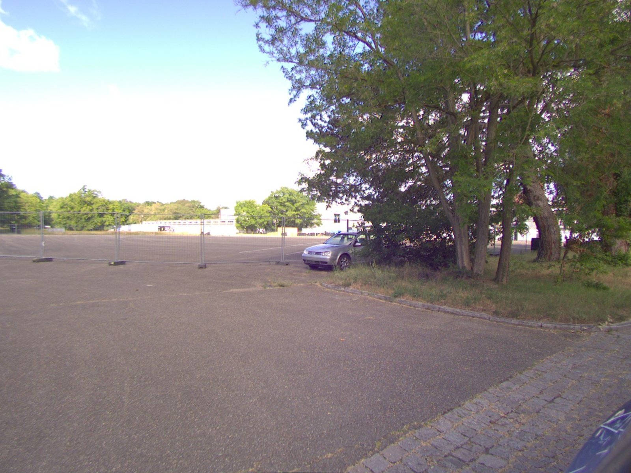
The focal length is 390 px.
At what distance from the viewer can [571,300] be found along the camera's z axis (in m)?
8.04

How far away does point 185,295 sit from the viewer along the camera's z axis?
8788 mm

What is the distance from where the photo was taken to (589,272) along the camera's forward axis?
35.7 feet

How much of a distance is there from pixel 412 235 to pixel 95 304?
8.13 m

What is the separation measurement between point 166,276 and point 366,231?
636cm

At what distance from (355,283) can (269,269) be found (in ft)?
15.9

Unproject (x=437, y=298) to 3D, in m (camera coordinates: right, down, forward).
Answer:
(2.52, 1.22, 8.22)

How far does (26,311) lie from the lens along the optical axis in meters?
6.62

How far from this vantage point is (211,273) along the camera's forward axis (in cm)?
1281

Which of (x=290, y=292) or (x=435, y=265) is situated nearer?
(x=290, y=292)

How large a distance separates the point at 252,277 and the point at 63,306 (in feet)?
19.2

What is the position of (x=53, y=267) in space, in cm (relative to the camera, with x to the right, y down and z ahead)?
(-922, 105, 1339)

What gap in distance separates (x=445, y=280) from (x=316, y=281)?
368 cm

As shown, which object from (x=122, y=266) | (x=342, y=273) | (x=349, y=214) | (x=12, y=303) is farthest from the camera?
(x=349, y=214)

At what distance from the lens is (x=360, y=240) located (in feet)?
44.9

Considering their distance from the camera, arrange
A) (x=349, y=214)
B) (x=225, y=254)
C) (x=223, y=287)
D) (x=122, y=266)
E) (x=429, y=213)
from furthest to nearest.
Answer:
(x=225, y=254), (x=349, y=214), (x=122, y=266), (x=429, y=213), (x=223, y=287)

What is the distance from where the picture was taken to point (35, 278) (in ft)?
35.2

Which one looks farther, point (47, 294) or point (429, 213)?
point (429, 213)

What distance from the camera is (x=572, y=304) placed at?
7.66m

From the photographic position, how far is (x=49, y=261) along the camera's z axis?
15.5m

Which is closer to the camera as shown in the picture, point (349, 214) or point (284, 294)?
point (284, 294)

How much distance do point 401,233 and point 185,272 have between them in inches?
276

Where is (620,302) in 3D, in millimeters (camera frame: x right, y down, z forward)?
(6192, 1289, 8276)
